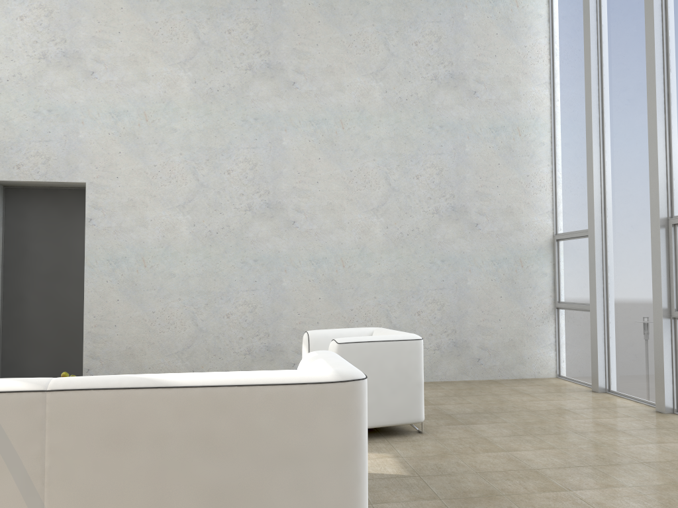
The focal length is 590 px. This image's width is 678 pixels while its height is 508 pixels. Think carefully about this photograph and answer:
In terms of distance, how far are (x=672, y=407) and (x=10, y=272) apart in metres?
6.36

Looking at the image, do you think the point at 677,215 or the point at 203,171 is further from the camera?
the point at 203,171

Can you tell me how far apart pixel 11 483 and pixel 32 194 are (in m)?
4.61

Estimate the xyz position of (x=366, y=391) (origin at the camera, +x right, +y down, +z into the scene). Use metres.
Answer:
(0.12, 0.60, 2.54)

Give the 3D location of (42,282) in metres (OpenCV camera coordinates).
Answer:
(-3.10, 0.30, 6.12)

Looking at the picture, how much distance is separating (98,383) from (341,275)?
13.4 feet

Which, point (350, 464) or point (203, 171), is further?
point (203, 171)

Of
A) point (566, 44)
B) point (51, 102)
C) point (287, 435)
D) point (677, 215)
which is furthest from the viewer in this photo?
point (566, 44)

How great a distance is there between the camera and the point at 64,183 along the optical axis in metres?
5.97

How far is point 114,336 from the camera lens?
588cm

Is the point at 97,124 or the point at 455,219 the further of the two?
the point at 455,219

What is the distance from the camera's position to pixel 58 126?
5.89 metres

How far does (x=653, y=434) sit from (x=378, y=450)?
6.65ft

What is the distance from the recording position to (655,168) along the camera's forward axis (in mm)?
4946

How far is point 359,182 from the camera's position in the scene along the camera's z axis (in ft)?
20.9

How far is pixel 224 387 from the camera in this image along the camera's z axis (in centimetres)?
240

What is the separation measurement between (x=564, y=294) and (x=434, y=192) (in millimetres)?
1843

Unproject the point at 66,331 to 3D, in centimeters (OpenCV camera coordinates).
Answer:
(-285, 81, 614)

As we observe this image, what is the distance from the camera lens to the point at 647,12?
16.5 feet

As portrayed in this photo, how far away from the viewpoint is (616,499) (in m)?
2.95

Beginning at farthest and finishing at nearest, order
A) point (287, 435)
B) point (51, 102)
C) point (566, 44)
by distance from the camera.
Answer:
point (566, 44), point (51, 102), point (287, 435)

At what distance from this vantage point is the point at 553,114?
676 centimetres

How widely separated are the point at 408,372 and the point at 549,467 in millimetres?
1104
